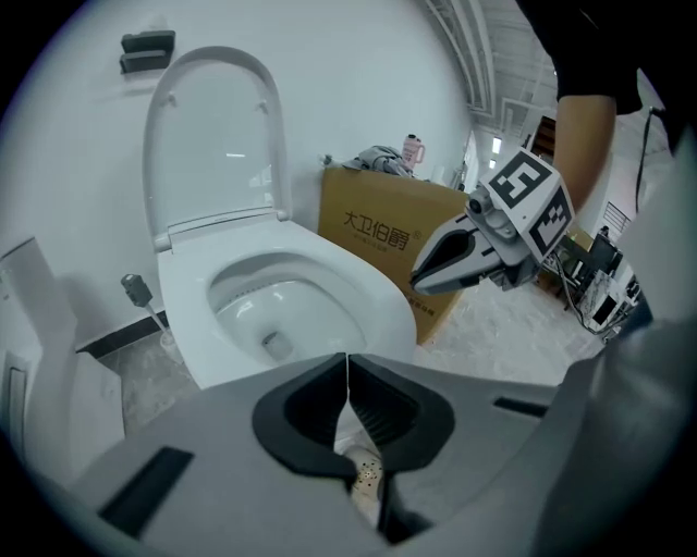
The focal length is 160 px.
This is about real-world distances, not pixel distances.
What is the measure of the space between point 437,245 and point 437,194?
429mm

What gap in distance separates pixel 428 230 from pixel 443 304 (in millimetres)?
295

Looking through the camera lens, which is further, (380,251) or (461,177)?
(461,177)

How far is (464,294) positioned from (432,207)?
0.933 meters

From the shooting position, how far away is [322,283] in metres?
0.388

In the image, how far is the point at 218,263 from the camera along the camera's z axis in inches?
11.41

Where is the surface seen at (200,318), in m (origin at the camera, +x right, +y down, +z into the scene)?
(-0.188, 0.054, 0.168)

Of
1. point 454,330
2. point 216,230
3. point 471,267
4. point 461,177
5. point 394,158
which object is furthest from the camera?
point 461,177

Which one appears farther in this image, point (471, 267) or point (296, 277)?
point (296, 277)

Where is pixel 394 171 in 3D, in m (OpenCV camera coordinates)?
(0.189, -0.415, 0.569)

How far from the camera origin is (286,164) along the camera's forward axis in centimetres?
42.8

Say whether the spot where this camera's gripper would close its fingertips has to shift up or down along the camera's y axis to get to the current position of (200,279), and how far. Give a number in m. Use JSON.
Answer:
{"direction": "up", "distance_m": 0.048}

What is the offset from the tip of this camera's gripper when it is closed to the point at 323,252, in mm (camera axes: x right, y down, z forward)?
(-59, -106, 258)

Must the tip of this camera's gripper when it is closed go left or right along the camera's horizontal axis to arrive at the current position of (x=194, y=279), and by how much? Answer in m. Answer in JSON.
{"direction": "left", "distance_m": 0.271}

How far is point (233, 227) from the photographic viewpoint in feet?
1.260

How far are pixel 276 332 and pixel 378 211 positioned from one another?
1.984 feet

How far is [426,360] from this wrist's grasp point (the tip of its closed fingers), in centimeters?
72.2

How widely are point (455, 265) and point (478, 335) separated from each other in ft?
3.252

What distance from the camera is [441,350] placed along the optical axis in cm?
69.6

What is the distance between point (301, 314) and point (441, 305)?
52.9 cm

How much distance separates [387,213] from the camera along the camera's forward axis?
63.4 centimetres

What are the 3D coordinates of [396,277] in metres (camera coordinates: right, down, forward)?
(0.219, 0.008, 0.698)

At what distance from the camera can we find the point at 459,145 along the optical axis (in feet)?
6.955

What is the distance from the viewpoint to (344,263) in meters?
0.334

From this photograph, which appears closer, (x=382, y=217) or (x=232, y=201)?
(x=232, y=201)

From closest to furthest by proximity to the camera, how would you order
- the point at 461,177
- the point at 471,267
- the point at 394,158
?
the point at 471,267
the point at 394,158
the point at 461,177

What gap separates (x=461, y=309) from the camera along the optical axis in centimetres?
96.0
